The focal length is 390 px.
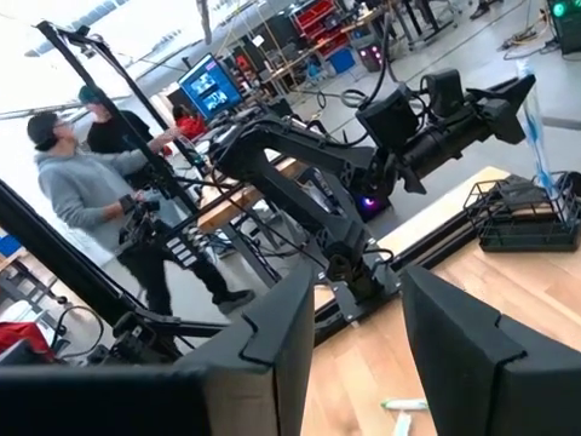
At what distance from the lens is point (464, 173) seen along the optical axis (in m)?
2.56

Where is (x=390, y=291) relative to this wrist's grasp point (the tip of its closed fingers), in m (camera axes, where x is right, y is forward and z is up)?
(0.166, 0.611, -0.118)

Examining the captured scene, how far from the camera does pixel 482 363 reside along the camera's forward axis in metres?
0.06

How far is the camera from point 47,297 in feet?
16.29

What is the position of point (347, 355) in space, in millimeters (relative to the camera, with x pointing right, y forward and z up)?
(101, 679, -238)

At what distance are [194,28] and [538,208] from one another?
5243 millimetres

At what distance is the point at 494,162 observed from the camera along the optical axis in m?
2.44

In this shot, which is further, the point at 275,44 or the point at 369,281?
the point at 275,44

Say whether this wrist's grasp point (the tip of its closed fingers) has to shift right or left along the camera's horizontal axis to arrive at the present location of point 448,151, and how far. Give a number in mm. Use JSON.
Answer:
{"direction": "right", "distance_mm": 195}

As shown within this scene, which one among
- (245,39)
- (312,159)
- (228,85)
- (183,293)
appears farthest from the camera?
(245,39)

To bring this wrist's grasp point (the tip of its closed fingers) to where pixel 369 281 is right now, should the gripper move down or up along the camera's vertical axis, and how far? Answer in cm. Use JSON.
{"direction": "down", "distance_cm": 10.0}

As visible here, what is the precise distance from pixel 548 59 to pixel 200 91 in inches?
116.46

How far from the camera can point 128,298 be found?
681 millimetres

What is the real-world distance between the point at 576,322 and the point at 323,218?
0.40m

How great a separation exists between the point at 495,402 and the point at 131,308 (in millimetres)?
695

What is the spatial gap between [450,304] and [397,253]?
0.77 meters

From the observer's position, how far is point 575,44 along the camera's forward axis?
2.90 m

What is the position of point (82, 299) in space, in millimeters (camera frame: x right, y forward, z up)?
(-326, 653, -129)

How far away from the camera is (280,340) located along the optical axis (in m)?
0.07

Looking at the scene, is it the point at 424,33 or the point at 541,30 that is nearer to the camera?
the point at 541,30

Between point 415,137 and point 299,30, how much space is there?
5.26 metres

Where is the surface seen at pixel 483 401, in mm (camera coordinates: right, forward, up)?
(32, 62, -30)

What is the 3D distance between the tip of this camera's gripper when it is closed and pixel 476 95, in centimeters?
51.0

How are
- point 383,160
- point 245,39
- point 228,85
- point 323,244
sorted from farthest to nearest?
point 245,39, point 228,85, point 323,244, point 383,160

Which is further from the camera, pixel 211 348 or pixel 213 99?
pixel 213 99

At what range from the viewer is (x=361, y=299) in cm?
73.8

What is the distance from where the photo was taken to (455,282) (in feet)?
2.17
